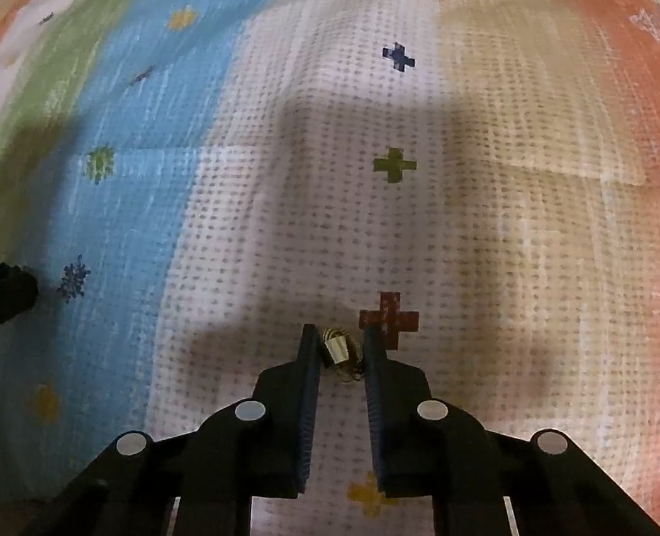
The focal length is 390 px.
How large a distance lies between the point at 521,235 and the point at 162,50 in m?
0.213

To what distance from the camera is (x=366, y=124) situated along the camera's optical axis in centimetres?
14.8

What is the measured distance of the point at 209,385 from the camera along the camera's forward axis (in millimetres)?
126

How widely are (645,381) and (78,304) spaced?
23.4cm

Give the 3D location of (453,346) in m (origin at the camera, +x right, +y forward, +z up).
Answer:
(0.039, 0.119, -0.026)

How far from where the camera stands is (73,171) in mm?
167

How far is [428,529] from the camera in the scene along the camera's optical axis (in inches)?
4.01

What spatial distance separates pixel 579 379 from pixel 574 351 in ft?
0.034

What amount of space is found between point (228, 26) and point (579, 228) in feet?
0.668

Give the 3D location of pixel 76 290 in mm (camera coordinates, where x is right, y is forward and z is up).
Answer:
(-114, 147, -12)

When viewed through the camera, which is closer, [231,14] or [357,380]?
[357,380]

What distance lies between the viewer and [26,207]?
0.550 feet

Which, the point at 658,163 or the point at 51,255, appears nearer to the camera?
the point at 658,163

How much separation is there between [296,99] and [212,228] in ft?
0.216

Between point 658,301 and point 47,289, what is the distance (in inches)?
10.57

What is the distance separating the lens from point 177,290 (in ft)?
0.455

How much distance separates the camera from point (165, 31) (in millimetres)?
194

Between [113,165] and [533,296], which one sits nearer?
[533,296]

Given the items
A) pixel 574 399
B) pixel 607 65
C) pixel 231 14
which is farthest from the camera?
pixel 231 14

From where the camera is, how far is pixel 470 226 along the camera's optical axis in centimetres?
13.0

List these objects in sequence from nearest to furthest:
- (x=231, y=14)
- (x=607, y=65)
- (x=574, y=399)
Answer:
(x=574, y=399) → (x=607, y=65) → (x=231, y=14)

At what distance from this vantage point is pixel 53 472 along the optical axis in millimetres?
123

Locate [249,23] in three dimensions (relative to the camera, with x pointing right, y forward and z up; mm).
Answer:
(-45, 177, 132)
